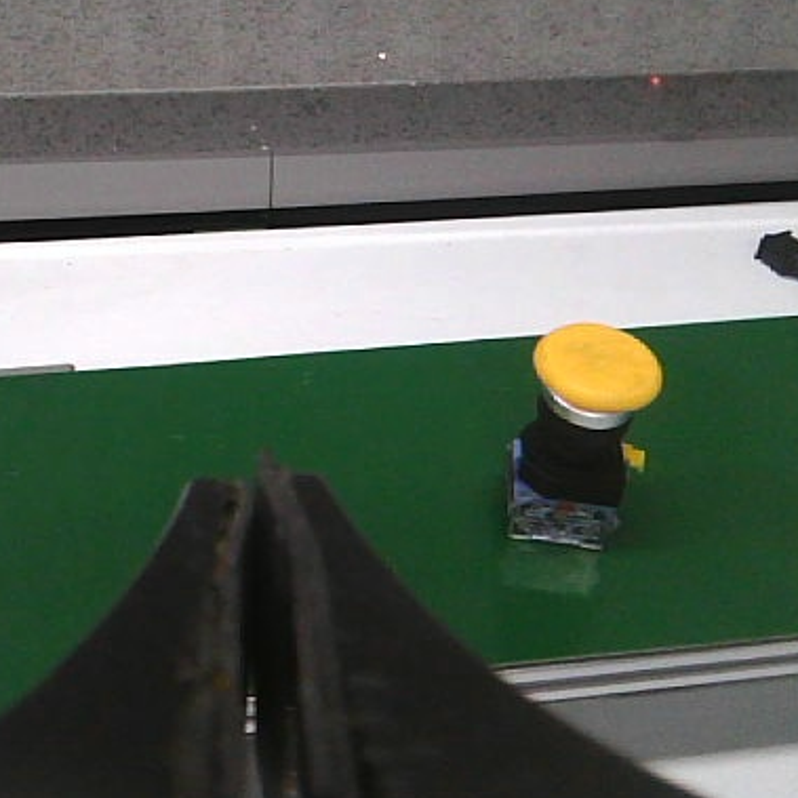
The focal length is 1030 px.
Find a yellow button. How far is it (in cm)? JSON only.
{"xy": [599, 369], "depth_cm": 31.9}
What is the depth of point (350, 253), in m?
0.60
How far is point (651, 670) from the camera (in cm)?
33.0
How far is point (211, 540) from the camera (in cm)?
10.1
